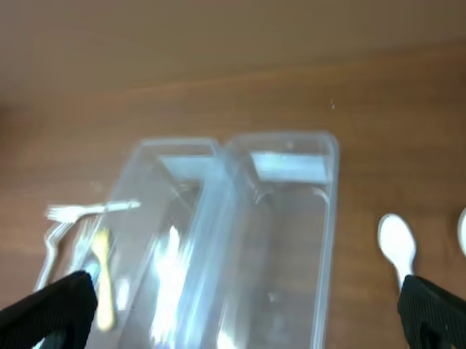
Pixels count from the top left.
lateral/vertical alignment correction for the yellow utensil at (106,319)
7.3 in left, 10.7 in down.

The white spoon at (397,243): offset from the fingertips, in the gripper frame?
6.4 in right, 5.6 in down, 8.2 in forward.

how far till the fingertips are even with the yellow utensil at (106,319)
~8.6 in.

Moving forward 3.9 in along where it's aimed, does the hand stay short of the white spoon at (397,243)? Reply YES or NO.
YES.

